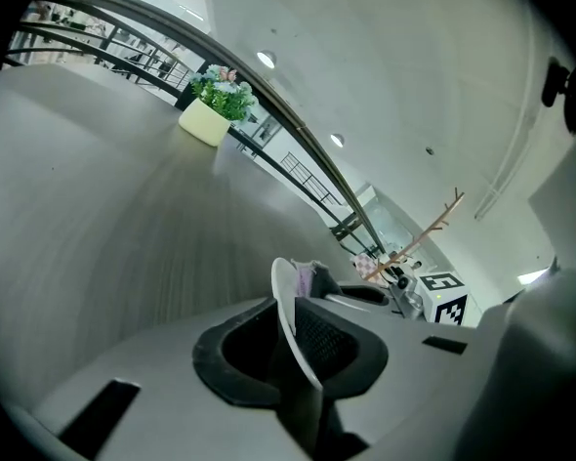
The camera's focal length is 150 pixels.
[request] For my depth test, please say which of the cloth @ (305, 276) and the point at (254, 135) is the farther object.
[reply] Checking the cloth @ (305, 276) against the point at (254, 135), the farther from the camera turns out to be the point at (254, 135).
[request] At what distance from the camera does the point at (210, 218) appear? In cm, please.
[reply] Seen from the camera, the point at (210, 218) lies at a depth of 17.4 cm.
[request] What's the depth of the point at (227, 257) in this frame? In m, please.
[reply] The camera is separated from the point at (227, 257) by 0.156 m.
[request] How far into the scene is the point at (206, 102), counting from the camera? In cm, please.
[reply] The point at (206, 102) lies at roughly 25.0 cm from the camera.
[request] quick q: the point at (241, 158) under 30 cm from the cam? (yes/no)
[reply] No
